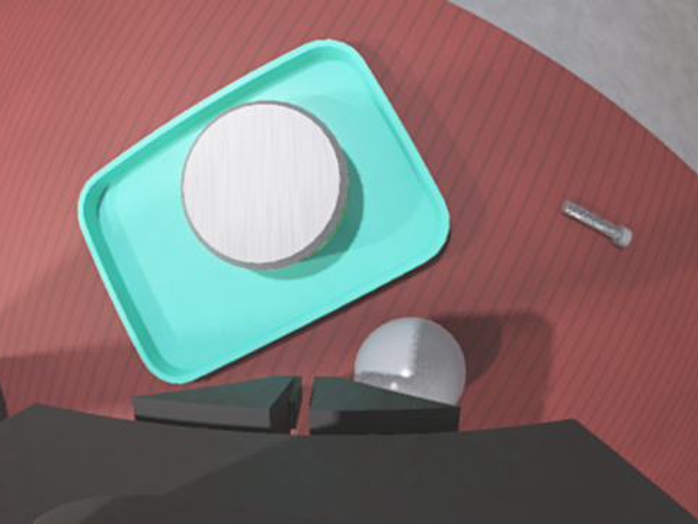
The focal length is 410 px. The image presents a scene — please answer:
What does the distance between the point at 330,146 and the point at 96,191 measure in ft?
0.50

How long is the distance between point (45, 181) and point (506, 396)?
1.108 feet

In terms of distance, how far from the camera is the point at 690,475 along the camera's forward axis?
0.23 metres

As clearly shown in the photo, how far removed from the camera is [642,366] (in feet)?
0.75

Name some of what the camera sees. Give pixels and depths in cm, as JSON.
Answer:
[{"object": "can", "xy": [265, 185], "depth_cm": 18.9}, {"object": "ball", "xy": [413, 360], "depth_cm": 17.7}, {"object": "bolt", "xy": [598, 224], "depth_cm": 21.6}, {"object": "tray", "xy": [240, 306], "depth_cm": 22.7}]

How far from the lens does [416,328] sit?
0.19 meters

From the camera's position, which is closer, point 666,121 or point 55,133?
point 55,133

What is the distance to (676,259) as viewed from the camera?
225 mm

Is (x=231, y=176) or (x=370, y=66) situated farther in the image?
(x=370, y=66)

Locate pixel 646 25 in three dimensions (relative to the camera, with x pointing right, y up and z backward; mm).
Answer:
(884, 693, -849)

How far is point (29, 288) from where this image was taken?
0.761 ft

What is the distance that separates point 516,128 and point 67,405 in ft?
1.16

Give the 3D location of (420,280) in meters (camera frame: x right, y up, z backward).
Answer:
(0.040, -0.010, -0.228)

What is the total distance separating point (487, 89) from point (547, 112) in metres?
0.04

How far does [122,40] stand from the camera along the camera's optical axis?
0.22 meters

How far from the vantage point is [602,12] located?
0.85 meters

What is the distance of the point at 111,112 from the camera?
0.23m
